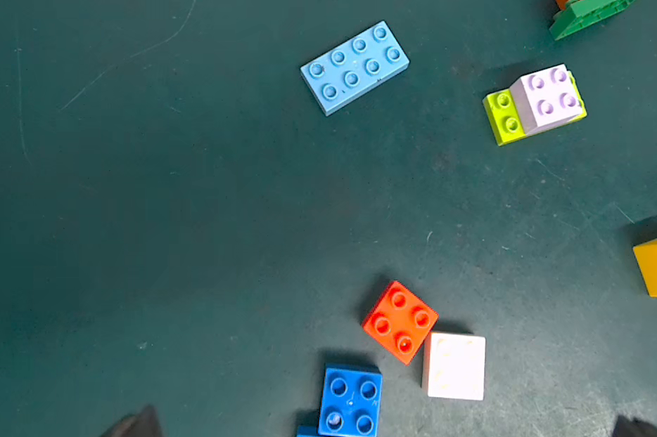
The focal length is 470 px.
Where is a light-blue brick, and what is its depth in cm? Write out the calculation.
Location: (368, 60)
Endpoints: (313, 92), (396, 42)
Apparent size = √((396 − 313)² + (92 − 42)²) = 97 px
Physical size ≈ 6.2 cm
Depth = focal length × physical size / apparent size = 470 × 6.2 / 97 = 30.0 cm
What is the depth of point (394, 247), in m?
0.288
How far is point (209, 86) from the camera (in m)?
0.293
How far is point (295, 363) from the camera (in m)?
0.268
